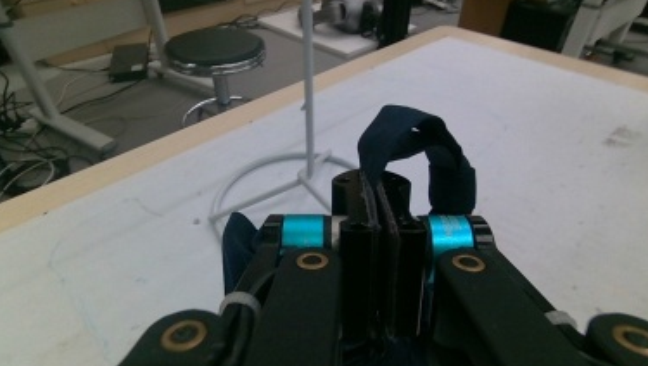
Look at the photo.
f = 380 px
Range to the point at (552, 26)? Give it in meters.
1.87 m.

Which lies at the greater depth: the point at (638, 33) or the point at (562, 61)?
The point at (638, 33).

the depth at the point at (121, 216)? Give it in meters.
0.29 m.

